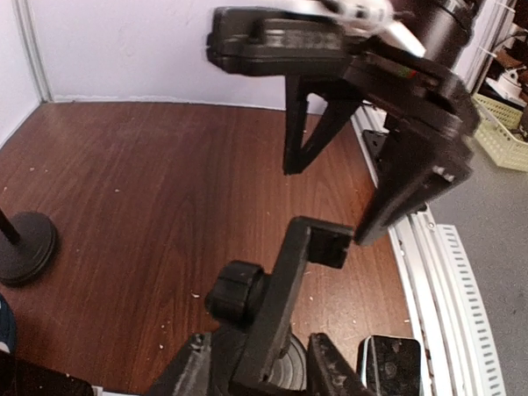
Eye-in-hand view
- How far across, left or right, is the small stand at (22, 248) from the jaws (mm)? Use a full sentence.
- Measured sideways from the fingers, the position of the small stand at (22, 248) is 294 mm to the left.
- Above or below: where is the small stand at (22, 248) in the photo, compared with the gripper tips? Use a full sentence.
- The small stand at (22, 248) appears above the gripper tips in the photo.
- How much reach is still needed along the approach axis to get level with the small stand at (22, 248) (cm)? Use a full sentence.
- Projected onto the approach axis, the distance from the fingertips to the small stand at (22, 248) comes to 16.7 cm.
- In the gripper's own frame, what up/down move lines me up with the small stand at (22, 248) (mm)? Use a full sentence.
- For the arm to point straight at the small stand at (22, 248), its up/down shift in the gripper's own frame is 93 mm down.
